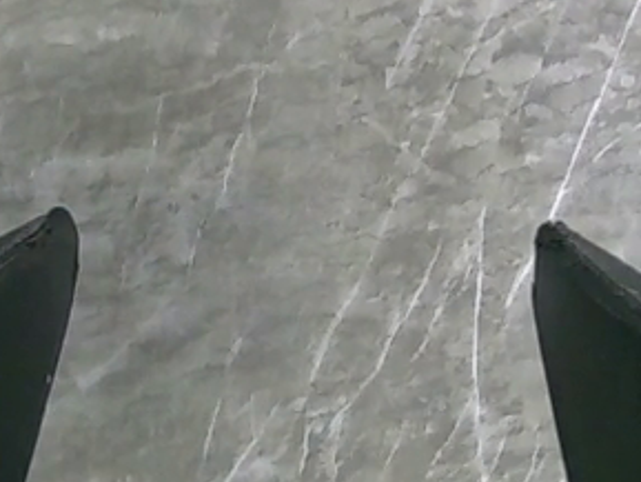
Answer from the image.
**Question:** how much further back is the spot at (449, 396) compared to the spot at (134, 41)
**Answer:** 0.108 metres

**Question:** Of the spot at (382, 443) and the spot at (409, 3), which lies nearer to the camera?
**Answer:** the spot at (409, 3)

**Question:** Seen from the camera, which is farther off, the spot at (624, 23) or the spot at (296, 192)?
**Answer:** the spot at (624, 23)

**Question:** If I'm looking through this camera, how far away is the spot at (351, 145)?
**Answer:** 0.322 metres

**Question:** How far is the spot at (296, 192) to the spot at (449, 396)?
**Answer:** 0.123 metres

